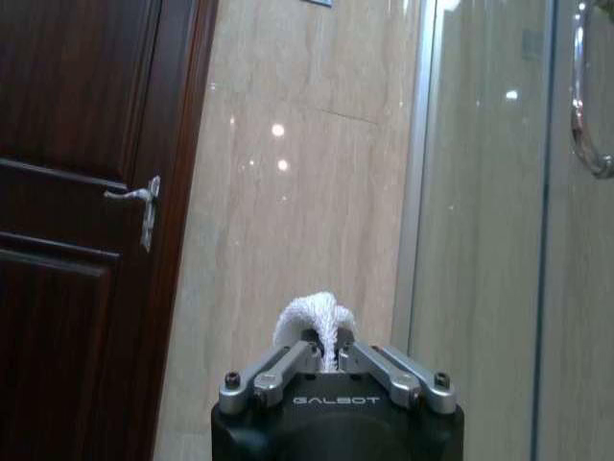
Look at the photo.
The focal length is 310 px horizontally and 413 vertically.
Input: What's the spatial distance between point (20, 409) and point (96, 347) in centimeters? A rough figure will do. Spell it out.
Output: Nineteen centimetres.
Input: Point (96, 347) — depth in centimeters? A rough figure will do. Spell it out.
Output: Seventy-five centimetres.
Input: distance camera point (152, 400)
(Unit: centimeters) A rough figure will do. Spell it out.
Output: Sixty-four centimetres.
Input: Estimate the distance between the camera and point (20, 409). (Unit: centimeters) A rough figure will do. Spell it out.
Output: Seventy-three centimetres.
